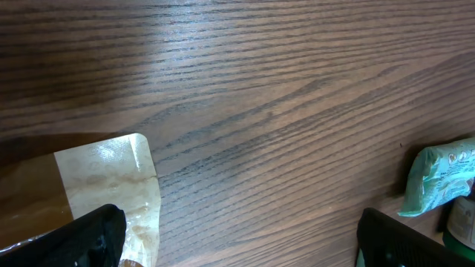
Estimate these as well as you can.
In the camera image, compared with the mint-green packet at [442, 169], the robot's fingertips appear lower.
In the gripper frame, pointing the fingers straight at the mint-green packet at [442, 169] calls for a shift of 19.4 centimetres right and 5.7 centimetres down.
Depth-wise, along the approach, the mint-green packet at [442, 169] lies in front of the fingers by 11.8 centimetres.
